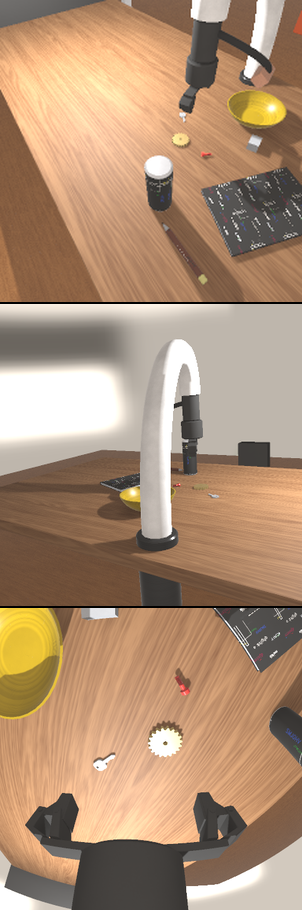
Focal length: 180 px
Along the optical axis, the gear near (163, 737) is offset behind the bolt near (182, 687) by 4 cm.
Along the optical axis, the key near (103, 763) is offset behind the spot at pixel (68, 716) by 5 cm.
The key near (103, 763) and the bolt near (182, 687) sit about 16 cm from each other.
Judging by eye, the bowl near (12, 659) is 16 cm from the camera.
The z-distance from the camera to the spot at pixel (107, 680) is 20 cm.
Judging by eye, the spot at pixel (33, 643) is 15 cm from the camera.
